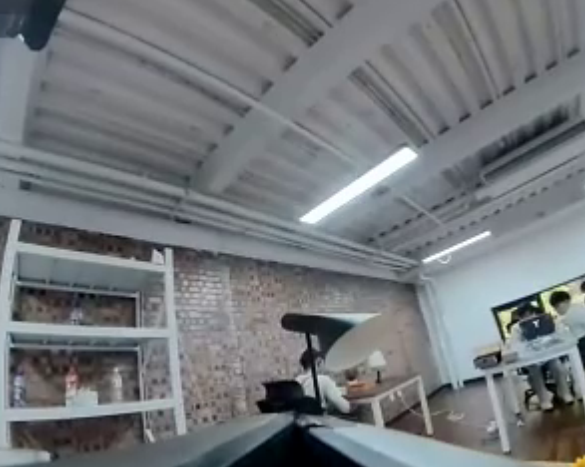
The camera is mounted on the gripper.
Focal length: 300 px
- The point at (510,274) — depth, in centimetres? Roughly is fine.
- ~459 centimetres
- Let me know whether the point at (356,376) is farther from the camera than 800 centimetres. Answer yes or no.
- No
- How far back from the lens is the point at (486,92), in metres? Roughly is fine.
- ~2.48 metres
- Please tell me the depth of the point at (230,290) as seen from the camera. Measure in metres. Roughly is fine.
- ~3.01 metres
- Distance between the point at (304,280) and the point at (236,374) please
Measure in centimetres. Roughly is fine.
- ~160 centimetres
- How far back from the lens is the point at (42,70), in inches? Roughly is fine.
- ~63 inches
